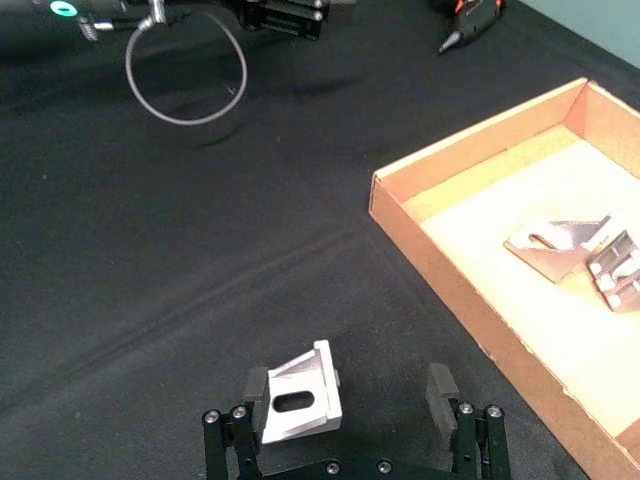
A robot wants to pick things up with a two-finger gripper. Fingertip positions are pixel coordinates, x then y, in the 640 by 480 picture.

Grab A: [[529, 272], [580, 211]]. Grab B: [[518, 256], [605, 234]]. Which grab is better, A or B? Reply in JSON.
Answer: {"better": "A", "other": "blocked"}

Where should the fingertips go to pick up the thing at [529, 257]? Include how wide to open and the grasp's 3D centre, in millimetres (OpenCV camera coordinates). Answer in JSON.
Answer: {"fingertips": [[528, 280], [594, 214]], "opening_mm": 75, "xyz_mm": [152, 3, 243]}

